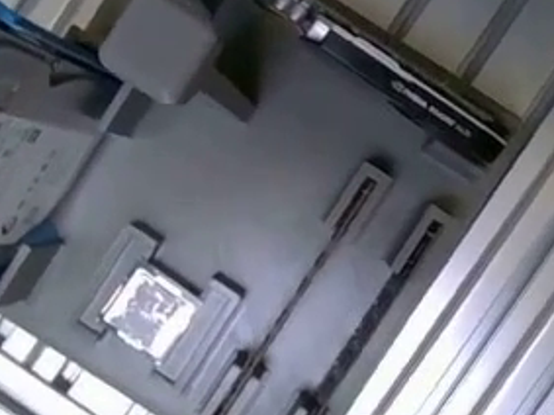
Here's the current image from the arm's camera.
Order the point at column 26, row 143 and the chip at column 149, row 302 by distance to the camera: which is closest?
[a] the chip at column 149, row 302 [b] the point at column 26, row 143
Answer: b
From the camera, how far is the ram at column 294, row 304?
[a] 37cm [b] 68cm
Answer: a
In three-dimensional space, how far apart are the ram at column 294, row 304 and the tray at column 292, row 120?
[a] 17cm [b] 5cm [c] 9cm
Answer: c
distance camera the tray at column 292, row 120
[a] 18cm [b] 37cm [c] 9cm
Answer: b
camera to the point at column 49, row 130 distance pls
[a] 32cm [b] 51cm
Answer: a
